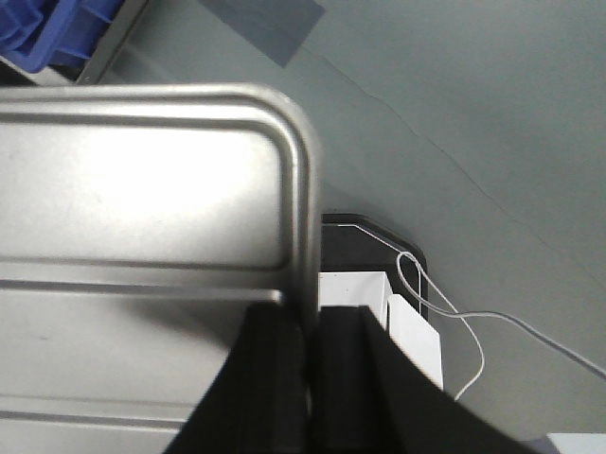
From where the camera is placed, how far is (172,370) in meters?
0.127

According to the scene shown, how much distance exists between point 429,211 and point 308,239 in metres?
0.866

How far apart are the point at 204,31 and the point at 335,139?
56.5cm

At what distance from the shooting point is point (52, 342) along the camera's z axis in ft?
0.425

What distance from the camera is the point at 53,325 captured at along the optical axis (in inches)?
5.01

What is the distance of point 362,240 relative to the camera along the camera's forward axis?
105.4 centimetres

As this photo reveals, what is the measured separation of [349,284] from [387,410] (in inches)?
36.99

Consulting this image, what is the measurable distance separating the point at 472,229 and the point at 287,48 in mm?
719

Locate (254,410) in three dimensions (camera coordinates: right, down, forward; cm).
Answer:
(-0.8, 3.2, 7.6)

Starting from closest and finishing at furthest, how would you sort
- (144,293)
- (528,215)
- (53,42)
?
1. (144,293)
2. (53,42)
3. (528,215)

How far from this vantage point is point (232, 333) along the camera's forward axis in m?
0.121

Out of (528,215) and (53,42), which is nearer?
(53,42)

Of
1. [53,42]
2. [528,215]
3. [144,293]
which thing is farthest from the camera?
[528,215]

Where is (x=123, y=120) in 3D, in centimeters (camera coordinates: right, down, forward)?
(-4.5, -2.3, 11.8)

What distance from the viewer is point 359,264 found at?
102.9 cm

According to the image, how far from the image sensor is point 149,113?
4.55 inches

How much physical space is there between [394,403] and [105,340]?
8.2 centimetres

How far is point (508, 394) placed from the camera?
1163mm

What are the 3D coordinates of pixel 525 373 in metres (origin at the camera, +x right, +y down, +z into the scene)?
(0.538, 0.390, 1.132)

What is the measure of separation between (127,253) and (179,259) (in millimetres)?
13

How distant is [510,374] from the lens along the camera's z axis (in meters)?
1.150

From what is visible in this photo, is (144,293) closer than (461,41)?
Yes

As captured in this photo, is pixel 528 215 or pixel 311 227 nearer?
pixel 311 227
